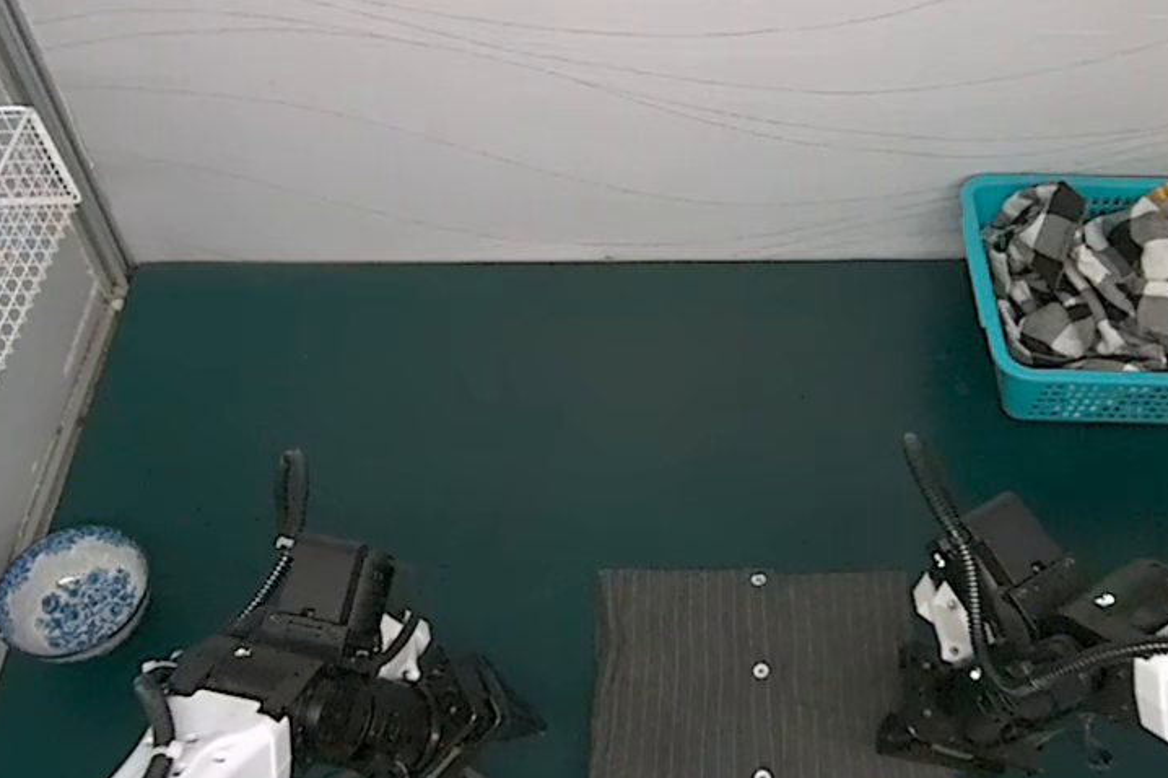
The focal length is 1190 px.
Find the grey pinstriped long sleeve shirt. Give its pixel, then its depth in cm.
(713, 739), 88.1 cm
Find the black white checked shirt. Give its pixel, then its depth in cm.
(1149, 284), 105.1 cm
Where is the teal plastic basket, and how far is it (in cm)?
(1030, 394), 107.2 cm
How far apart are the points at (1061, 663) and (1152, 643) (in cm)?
4.8
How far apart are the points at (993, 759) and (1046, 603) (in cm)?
13.7
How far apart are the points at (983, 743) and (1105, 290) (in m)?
0.485
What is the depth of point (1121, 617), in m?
0.619
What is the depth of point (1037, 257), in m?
1.079
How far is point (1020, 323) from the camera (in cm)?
111.2
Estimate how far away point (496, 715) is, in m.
0.749
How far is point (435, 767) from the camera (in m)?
0.743
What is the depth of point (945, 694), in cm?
75.3
